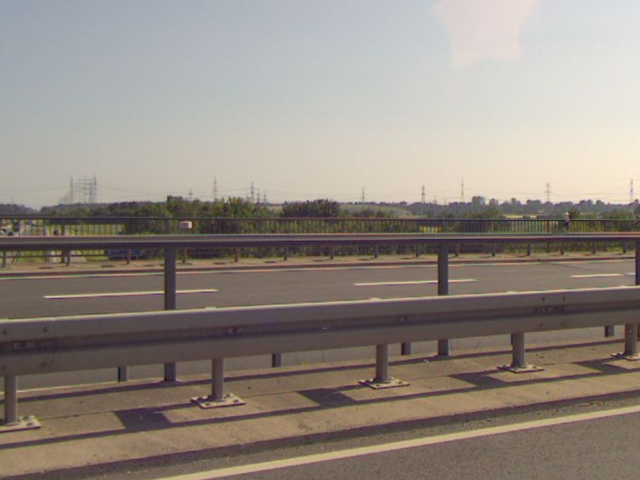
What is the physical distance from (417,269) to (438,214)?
6452 mm

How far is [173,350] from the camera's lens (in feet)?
18.1

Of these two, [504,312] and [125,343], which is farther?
[504,312]

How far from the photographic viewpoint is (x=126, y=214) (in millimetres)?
21470

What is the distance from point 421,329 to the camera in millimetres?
6484

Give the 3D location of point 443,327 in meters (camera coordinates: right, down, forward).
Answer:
(0.91, 0.61, 6.54)

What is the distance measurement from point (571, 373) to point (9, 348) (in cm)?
425

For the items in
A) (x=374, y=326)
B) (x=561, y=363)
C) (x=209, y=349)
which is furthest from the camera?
(x=561, y=363)

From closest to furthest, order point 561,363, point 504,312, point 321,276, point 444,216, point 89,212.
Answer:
point 504,312
point 561,363
point 321,276
point 89,212
point 444,216

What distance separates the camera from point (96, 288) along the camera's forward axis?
15.4 metres

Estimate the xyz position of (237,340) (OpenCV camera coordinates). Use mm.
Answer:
(-521, 617, 5788)

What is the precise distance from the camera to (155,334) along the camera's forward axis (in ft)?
18.3

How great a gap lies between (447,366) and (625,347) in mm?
1959

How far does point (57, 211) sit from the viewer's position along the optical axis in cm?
2073

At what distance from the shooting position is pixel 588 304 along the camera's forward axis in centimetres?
735

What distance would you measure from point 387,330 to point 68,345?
86.9 inches

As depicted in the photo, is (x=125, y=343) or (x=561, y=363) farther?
(x=561, y=363)

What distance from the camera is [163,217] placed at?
2191cm

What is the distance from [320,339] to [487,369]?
1730 millimetres

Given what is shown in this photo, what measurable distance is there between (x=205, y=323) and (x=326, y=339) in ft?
2.84

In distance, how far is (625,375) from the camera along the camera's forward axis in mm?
7042

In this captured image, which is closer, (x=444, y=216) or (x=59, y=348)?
(x=59, y=348)

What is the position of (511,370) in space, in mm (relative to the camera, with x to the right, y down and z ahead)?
(1514, 988, 7004)
